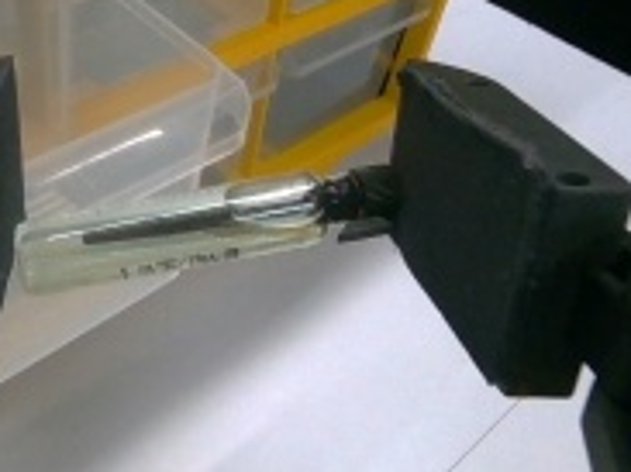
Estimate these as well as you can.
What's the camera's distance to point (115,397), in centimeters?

33.0cm or so.

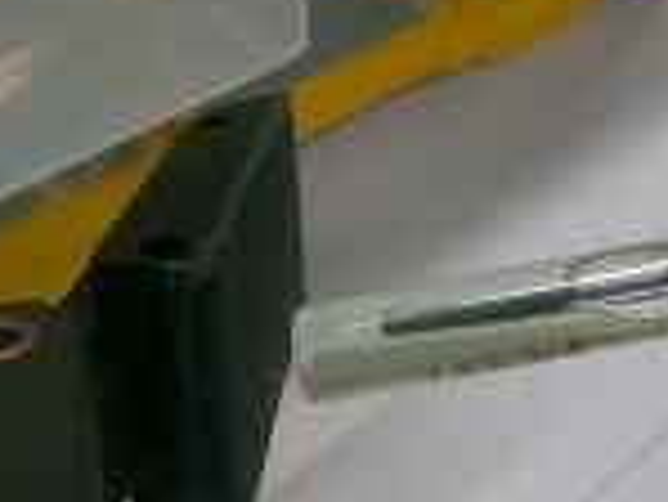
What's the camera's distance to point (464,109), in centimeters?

37.4cm or so.

